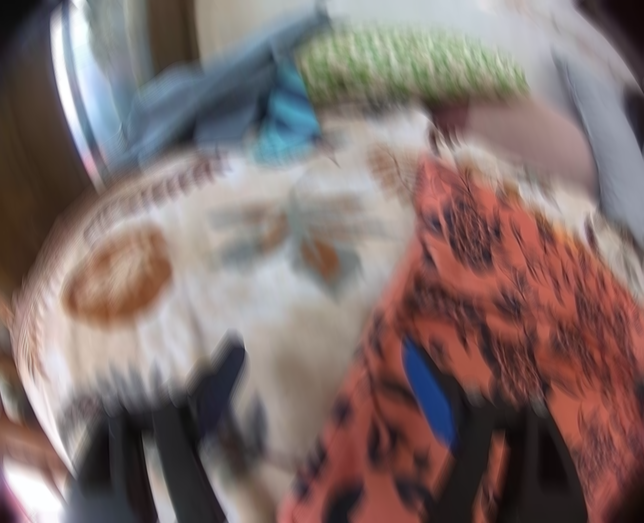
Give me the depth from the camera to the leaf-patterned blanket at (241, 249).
~7.9 inches
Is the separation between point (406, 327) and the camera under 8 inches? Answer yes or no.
Yes
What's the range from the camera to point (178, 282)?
~6.8 inches
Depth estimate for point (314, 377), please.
~5.0 inches
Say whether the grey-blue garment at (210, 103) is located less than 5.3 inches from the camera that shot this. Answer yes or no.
No
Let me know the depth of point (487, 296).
~6.0 inches
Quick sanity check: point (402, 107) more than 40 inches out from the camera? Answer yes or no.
No
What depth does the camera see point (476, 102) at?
~15.5 inches
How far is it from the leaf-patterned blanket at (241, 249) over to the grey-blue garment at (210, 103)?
~11.8 inches
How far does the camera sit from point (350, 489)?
~3.2 inches
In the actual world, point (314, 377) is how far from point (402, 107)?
~18.6 inches
